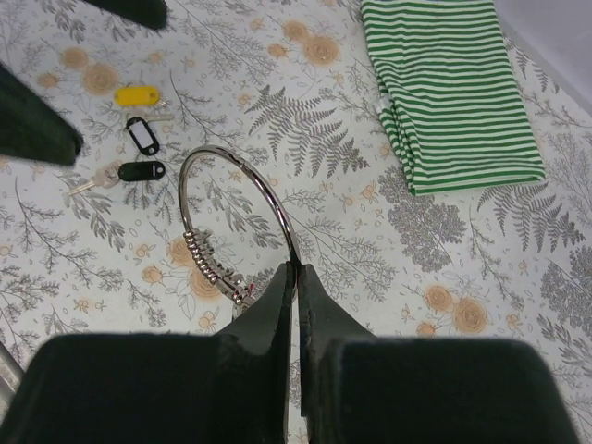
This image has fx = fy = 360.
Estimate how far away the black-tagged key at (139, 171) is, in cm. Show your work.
Physical span ~ 4.9 cm
Edge pixels: (117, 173), (164, 169)
Span in pixels = sqrt((164 - 117)**2 + (173 - 169)**2) = 47 px
Depth = focal length * physical span / span in pixels = 360 * 4.9 / 47 = 37.5 cm
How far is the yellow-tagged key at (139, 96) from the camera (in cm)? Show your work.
Physical span ~ 4.7 cm
Edge pixels: (115, 96), (158, 96)
Span in pixels = 158 - 115 = 43 px
Depth = focal length * physical span / span in pixels = 360 * 4.7 / 43 = 39.3 cm
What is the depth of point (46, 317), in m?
0.35
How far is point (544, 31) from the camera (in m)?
0.50
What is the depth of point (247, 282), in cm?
38.0
